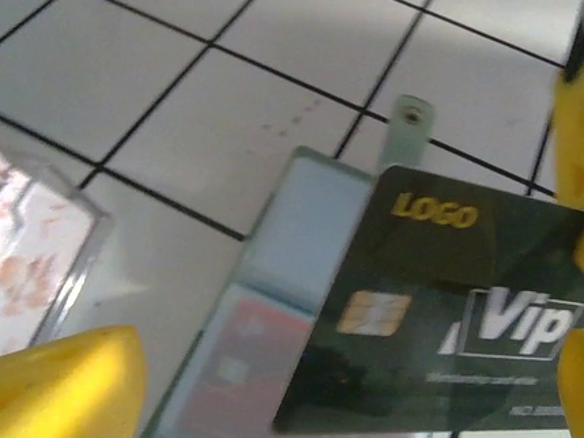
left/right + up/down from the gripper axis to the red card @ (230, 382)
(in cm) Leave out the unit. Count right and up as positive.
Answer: (-4.5, -9.6)
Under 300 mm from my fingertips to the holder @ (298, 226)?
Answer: Yes.
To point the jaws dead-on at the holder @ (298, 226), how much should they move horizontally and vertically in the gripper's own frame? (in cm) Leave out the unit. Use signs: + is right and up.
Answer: (-2.2, -6.0)
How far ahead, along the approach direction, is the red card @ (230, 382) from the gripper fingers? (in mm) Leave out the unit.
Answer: 78
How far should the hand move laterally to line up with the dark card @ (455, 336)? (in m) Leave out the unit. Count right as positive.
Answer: 0.019
